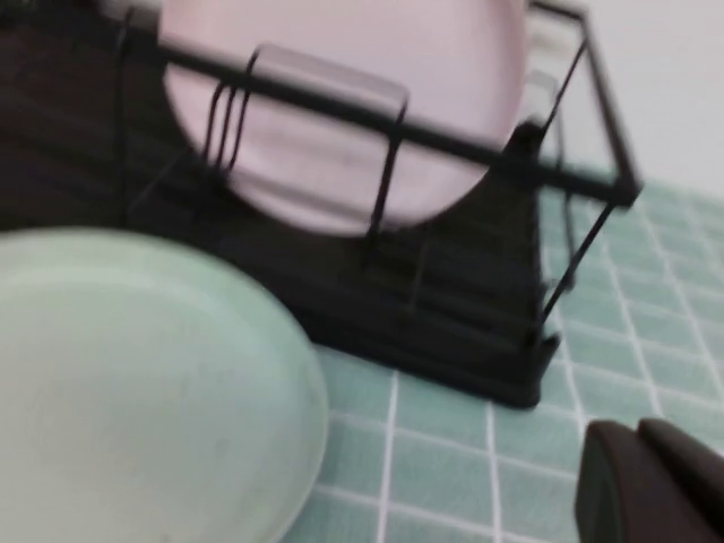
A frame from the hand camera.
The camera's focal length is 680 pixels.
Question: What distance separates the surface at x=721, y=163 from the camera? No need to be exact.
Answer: approx. 54 cm

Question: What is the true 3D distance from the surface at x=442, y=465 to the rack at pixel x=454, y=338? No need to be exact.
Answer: approx. 7 cm

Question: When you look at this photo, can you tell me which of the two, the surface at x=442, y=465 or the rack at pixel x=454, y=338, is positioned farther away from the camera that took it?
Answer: the rack at pixel x=454, y=338

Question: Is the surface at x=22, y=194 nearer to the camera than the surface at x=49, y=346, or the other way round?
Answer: the surface at x=49, y=346

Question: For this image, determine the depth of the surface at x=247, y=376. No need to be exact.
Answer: approx. 31 cm

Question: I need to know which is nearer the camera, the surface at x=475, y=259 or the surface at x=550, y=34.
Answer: the surface at x=475, y=259

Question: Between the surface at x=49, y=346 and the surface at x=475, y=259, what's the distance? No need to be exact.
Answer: approx. 23 cm

